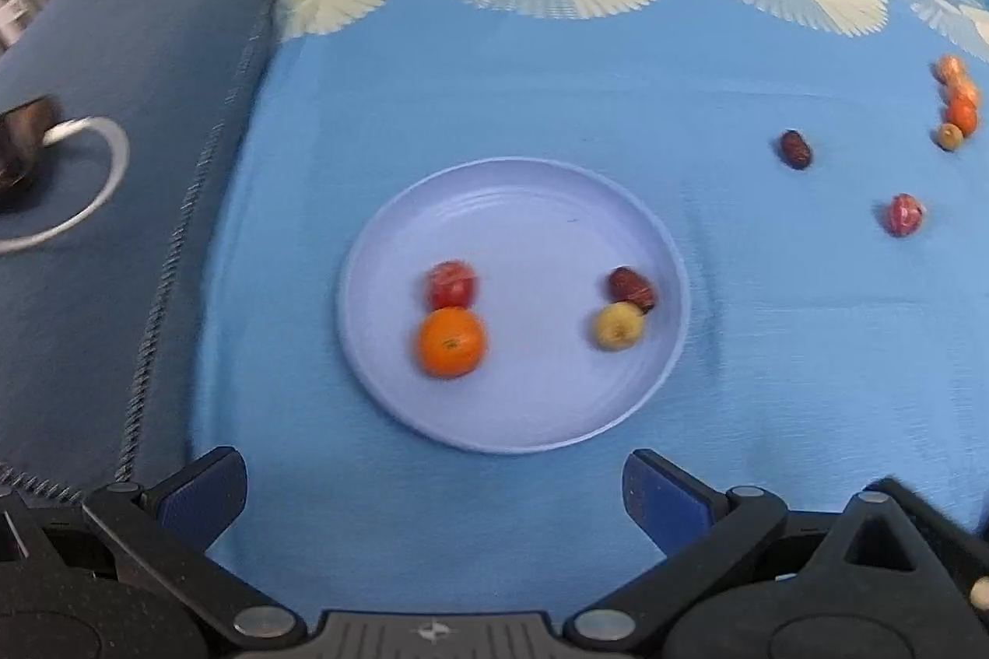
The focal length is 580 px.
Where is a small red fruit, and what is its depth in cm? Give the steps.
Location: (452, 285)
Endpoints: (425, 287), (476, 282)
Apparent size = √((476 − 425)² + (287 − 282)²) = 51 px
True size ≈ 3.0 cm
Depth = focal length × true size ÷ apparent size = 580 × 3.0 ÷ 51 = 34.1 cm
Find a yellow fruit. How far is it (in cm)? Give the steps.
Location: (619, 325)
Endpoints: (617, 302), (617, 351)
Apparent size = 351 − 302 = 49 px
True size ≈ 2.8 cm
Depth = focal length × true size ÷ apparent size = 580 × 2.8 ÷ 49 = 33.1 cm
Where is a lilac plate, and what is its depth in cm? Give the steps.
Location: (534, 417)
Endpoints: (337, 314), (688, 298)
Apparent size = √((688 − 337)² + (314 − 298)²) = 351 px
True size ≈ 20.5 cm
Depth = focal length × true size ÷ apparent size = 580 × 20.5 ÷ 351 = 33.9 cm
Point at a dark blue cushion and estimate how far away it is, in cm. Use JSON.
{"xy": [67, 300], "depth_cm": 25.3}
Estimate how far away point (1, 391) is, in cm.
21.1
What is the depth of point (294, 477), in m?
0.307
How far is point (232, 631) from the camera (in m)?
0.058
